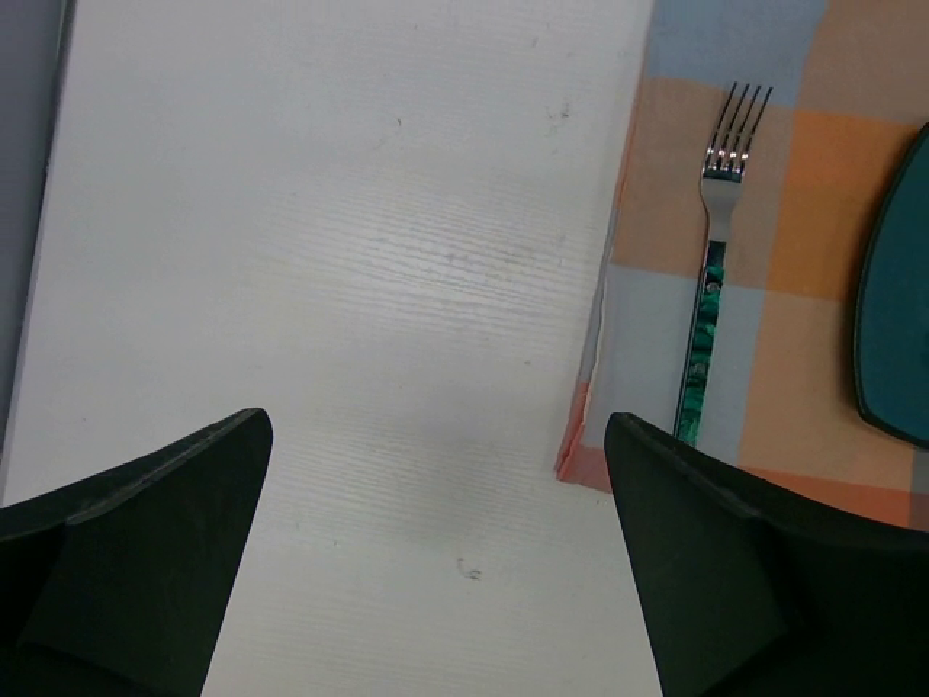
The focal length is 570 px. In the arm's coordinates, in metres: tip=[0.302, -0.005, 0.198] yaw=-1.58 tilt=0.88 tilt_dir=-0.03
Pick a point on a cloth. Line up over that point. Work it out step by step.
Cloth: at (844, 61)
Where the gripper would land: (441, 385)
Error right in the image ≈ 0.227 m
Error up in the image ≈ 0.186 m
Image right, in the arm's axes = (cos(yaw), sin(yaw)) = (cos(-1.58), sin(-1.58)) = (-0.009, -1.000)
Image up, in the arm's axes = (-sin(yaw), cos(yaw)) = (1.000, -0.009)
Move = error right * image right + error up * image up = 0.227 * (-0.009, -1.000) + 0.186 * (1.000, -0.009) = (0.184, -0.229) m
New position = tip + move = (0.302, -0.005) + (0.184, -0.229) = (0.486, -0.234) m
Distance to move = sqrt(0.184^2 + (-0.229)^2) = 0.294 m
Already lined up (within 0.02 m)? 0.294 >= 0.02, so no
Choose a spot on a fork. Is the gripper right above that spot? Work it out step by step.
Fork: at (730, 144)
Where the gripper would land: (441, 385)
Error right in the image ≈ 0.164 m
Error up in the image ≈ 0.139 m
Image right, in the arm's axes = (cos(yaw), sin(yaw)) = (cos(-1.58), sin(-1.58)) = (-0.009, -1.000)
Image up, in the arm's axes = (-sin(yaw), cos(yaw)) = (1.000, -0.009)
Move = error right * image right + error up * image up = 0.164 * (-0.009, -1.000) + 0.139 * (1.000, -0.009) = (0.138, -0.165) m
New position = tip + move = (0.302, -0.005) + (0.138, -0.165) = (0.440, -0.170) m
Distance to move = sqrt(0.138^2 + (-0.165)^2) = 0.215 m
Lined up (within 0.02 m)? 0.215 >= 0.02, so no
